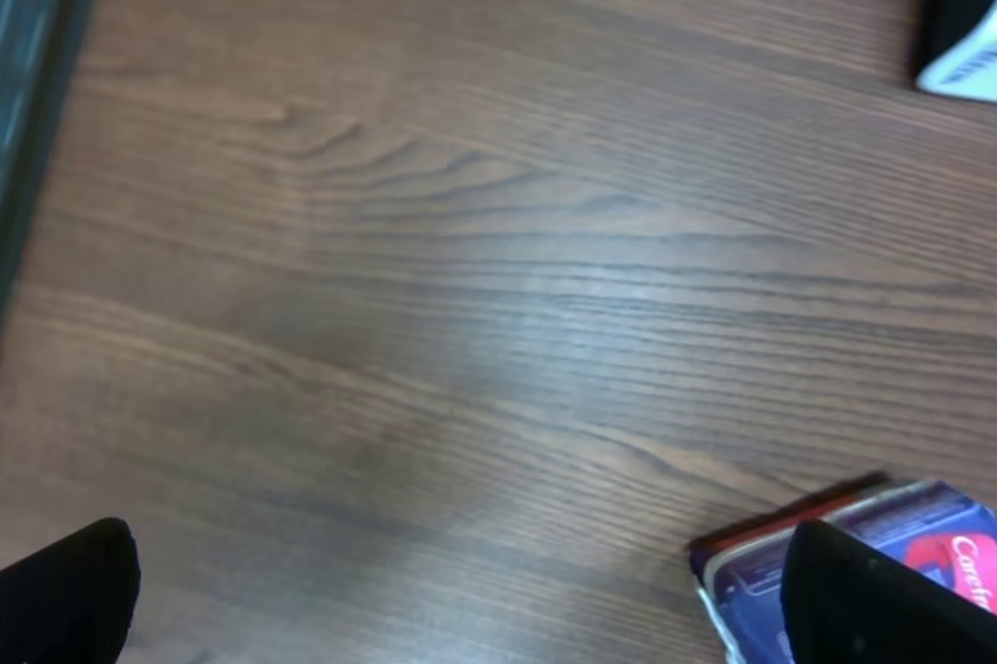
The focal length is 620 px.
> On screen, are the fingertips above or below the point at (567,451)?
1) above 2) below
2)
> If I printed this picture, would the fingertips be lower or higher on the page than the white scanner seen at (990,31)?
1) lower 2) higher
1)
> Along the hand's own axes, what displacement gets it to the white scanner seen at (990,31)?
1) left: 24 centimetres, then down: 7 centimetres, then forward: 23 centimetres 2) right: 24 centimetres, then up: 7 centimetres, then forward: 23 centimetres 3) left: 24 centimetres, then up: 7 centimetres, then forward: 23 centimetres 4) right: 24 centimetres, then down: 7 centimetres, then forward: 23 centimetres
2)
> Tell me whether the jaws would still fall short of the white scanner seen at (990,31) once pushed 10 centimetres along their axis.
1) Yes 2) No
1)
